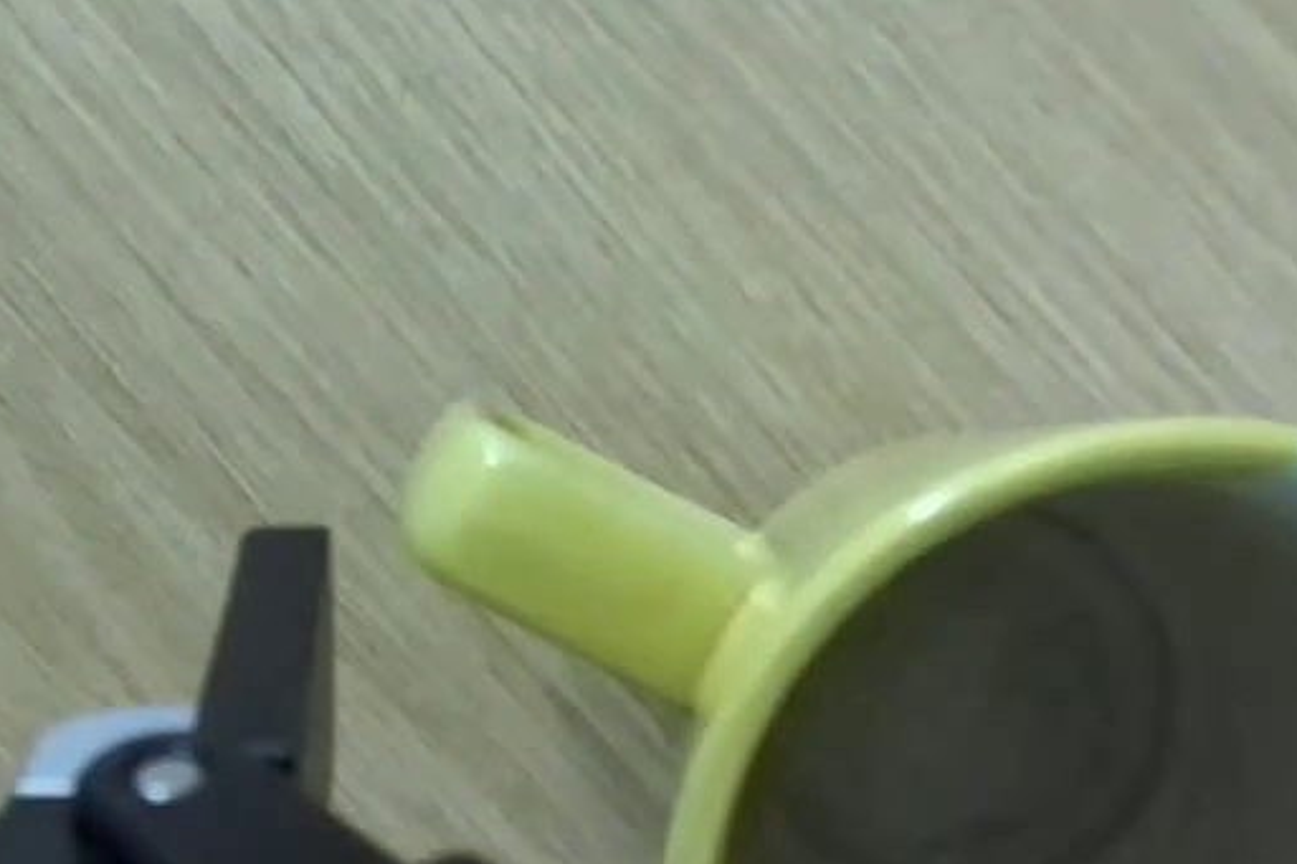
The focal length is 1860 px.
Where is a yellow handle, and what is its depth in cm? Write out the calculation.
Location: (591, 546)
Edges: (414, 464), (724, 625)
Apparent size = √((724 - 414)² + (625 - 464)²) = 349 px
Physical size ≈ 3.3 cm
Depth = focal length · physical size / apparent size = 1860 · 3.3 / 349 = 17.6 cm
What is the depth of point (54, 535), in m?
0.263
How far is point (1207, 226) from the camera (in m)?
0.261
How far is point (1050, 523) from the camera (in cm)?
25.4
